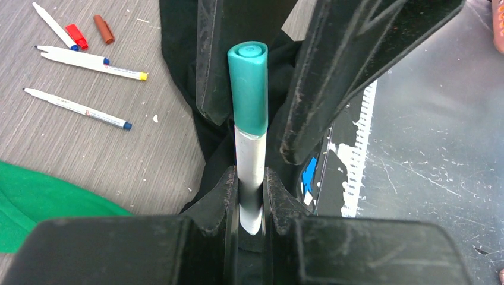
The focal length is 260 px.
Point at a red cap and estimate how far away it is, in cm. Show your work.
Pixel: (76, 35)
Endpoints: (69, 25), (86, 49)
Span in the image = sqrt((86 - 69)^2 + (49 - 25)^2) = 29 px
Real span ≈ 3.8 cm
Depth = focal length * real span / span in the image = 260 * 3.8 / 29 = 34.1 cm
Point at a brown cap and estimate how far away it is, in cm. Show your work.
Pixel: (104, 29)
Endpoints: (96, 15), (111, 43)
Span in the image = sqrt((111 - 96)^2 + (43 - 15)^2) = 32 px
Real span ≈ 4.5 cm
Depth = focal length * real span / span in the image = 260 * 4.5 / 32 = 36.6 cm
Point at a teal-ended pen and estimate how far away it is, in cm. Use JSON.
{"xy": [247, 54], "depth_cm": 7.3}
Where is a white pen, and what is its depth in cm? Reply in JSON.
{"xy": [51, 98], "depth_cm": 31.4}
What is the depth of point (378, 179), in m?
0.411
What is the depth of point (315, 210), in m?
0.363
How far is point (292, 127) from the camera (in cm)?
6.7
